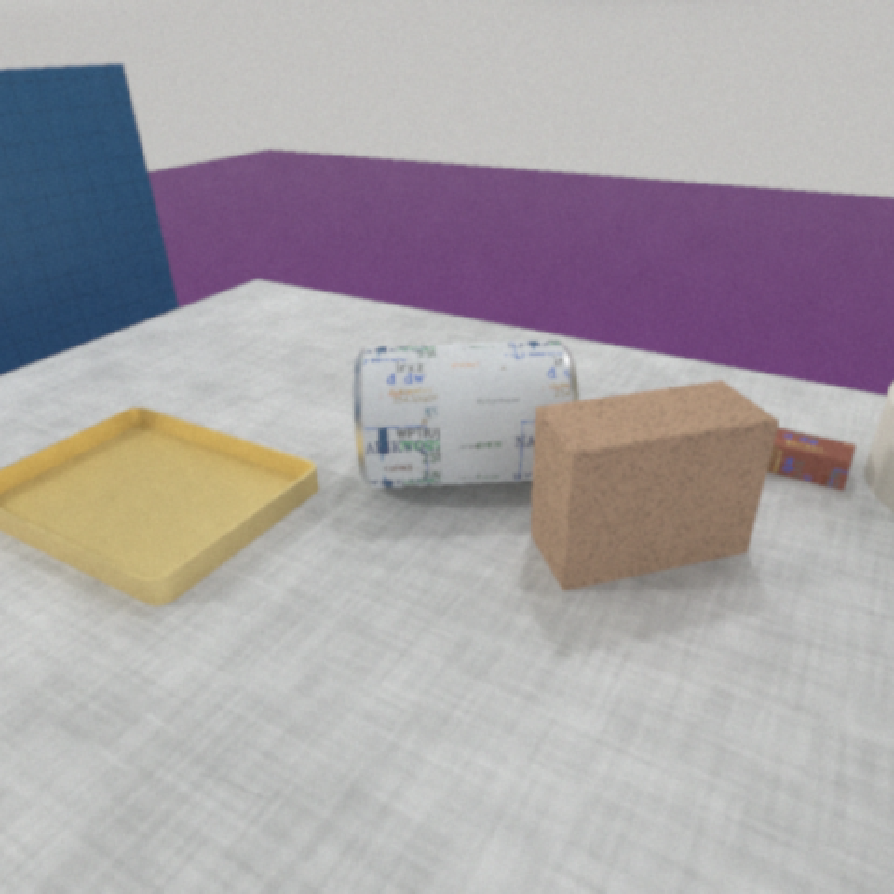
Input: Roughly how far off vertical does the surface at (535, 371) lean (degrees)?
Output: Around 60°.
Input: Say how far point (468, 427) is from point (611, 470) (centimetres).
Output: Around 8cm.
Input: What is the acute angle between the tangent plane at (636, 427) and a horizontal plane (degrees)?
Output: Around 0°.
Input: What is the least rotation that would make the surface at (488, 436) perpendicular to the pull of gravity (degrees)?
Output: Around 80°.
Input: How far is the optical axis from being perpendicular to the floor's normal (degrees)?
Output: Around 30°.
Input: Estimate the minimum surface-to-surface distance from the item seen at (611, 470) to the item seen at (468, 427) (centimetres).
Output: Around 2cm.
